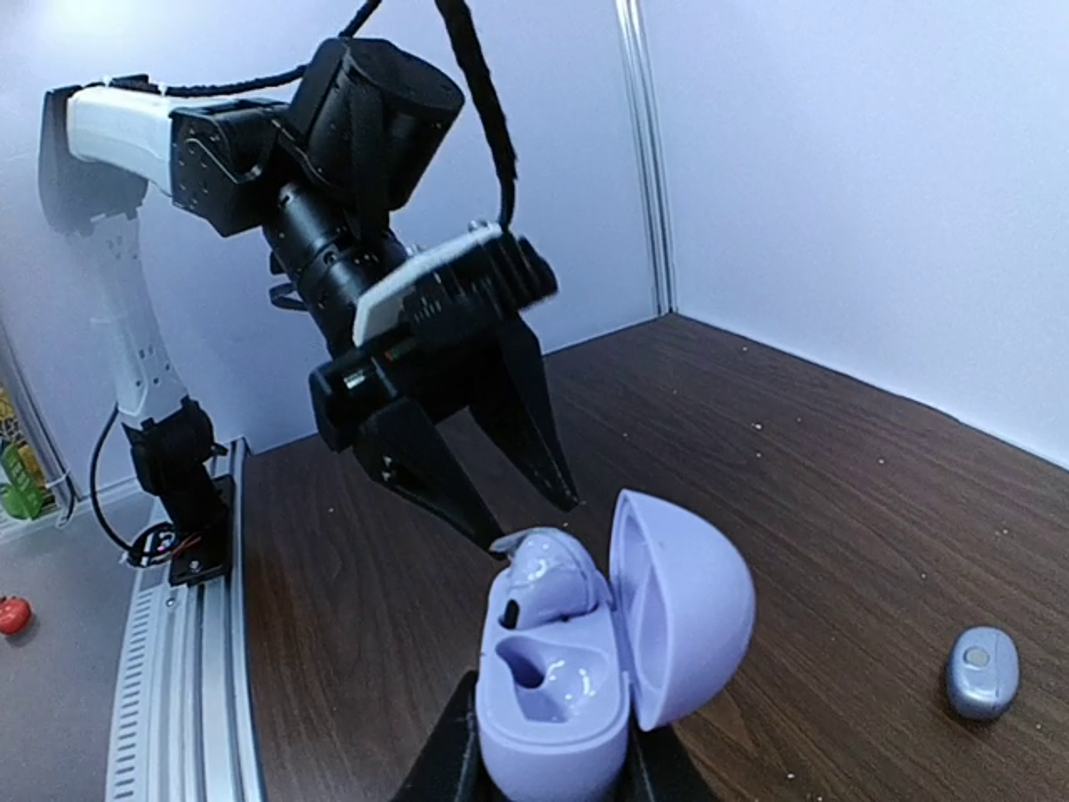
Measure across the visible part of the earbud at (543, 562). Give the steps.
Physical span ≈ 1.5 cm
Opposite edges: (540, 528), (551, 623)
Span in the image = √((551 - 540)² + (623 - 528)²) = 96 px
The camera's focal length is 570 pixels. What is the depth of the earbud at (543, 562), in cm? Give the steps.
Distance = focal length × physical span / span in the image = 570 × 1.5 / 96 = 8.9 cm
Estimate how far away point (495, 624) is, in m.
0.083
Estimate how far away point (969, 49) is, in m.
0.367
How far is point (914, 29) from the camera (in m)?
0.409
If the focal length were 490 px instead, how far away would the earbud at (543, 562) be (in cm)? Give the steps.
Distance = focal length × physical span / span in the image = 490 × 1.5 / 96 = 7.7 cm
